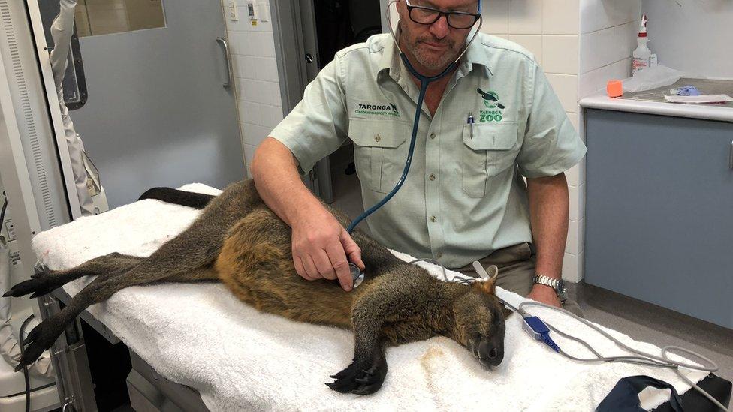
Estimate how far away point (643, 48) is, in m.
3.26
